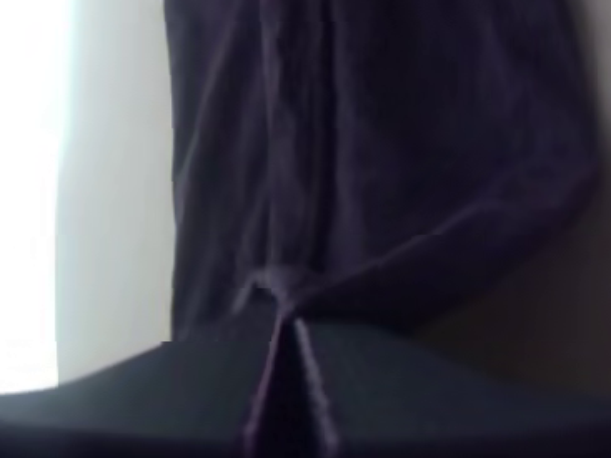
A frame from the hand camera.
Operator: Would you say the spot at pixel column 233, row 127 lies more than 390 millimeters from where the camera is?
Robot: No
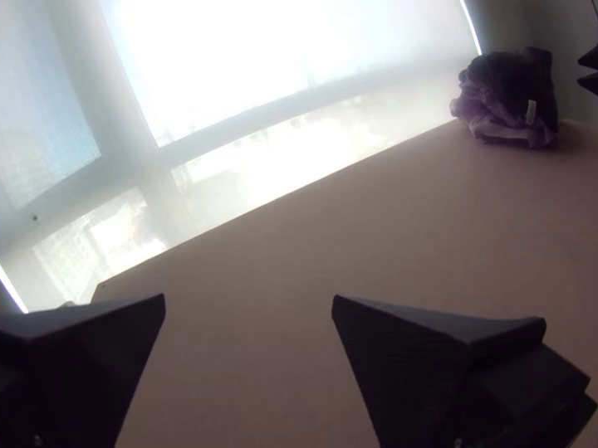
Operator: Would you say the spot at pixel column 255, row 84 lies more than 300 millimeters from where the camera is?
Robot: Yes
